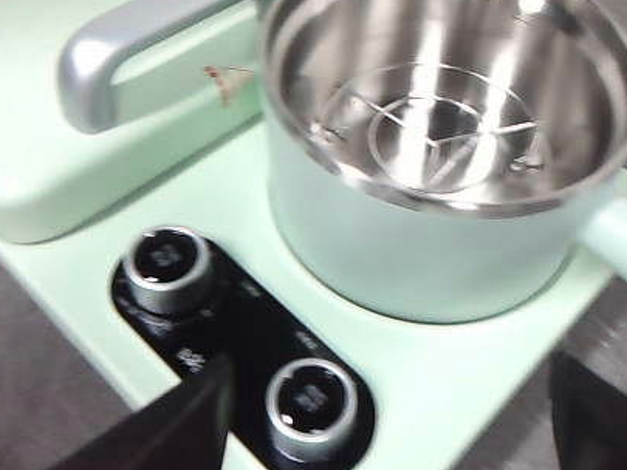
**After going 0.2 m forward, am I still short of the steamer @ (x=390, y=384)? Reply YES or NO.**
NO

